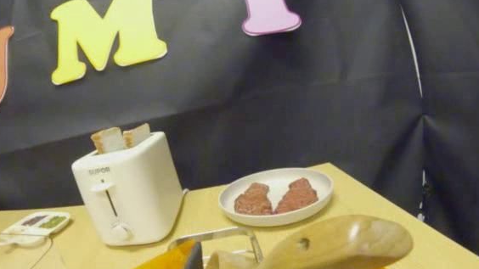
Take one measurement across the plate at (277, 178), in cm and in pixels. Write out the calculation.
Physical span ≈ 20.1 cm
Opposite edges: (220, 205), (332, 190)
Span in pixels = √((332 − 220)² + (205 − 190)²) = 113 px
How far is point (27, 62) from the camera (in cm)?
61.2
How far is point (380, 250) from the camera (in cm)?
8.2
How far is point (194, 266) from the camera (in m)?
0.125
